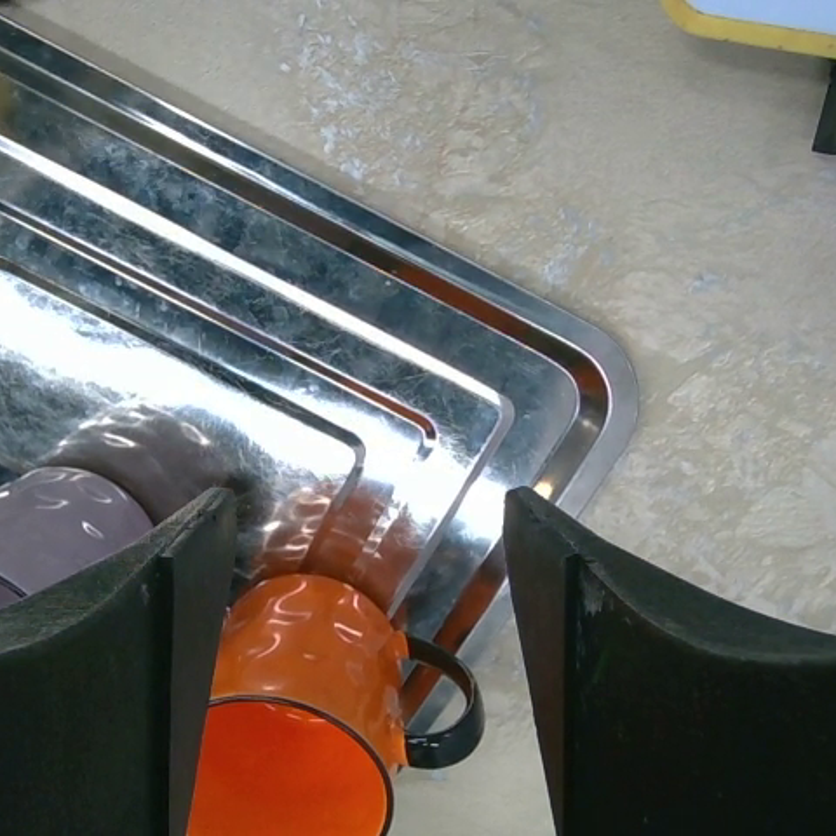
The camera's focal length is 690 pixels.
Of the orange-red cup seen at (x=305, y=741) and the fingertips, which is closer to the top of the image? the fingertips
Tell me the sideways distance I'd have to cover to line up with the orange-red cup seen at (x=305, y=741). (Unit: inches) left 1.2 inches
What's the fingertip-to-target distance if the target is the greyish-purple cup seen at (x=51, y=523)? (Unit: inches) 6.3 inches
